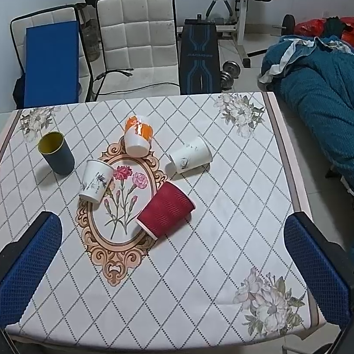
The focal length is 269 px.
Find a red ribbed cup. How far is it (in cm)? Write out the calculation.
Location: (165, 209)
Edge pixels: (149, 231), (183, 193)
Size in pixels = sqrt((183 - 149)^2 + (231 - 193)^2) = 51 px
True size ≈ 10.5 cm
Depth = focal length * true size / size in pixels = 269 * 10.5 / 51 = 55.4 cm
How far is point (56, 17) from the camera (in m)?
1.196
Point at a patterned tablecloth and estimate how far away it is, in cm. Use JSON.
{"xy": [209, 268], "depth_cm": 50.4}
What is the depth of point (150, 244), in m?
0.544
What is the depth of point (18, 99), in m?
1.282
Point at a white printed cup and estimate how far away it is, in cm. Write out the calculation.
Location: (97, 181)
Edge pixels: (89, 202), (102, 161)
Size in pixels = sqrt((102 - 89)^2 + (202 - 161)^2) = 43 px
True size ≈ 9.7 cm
Depth = focal length * true size / size in pixels = 269 * 9.7 / 43 = 60.7 cm
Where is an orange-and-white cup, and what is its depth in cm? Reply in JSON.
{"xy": [138, 135], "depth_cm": 65.5}
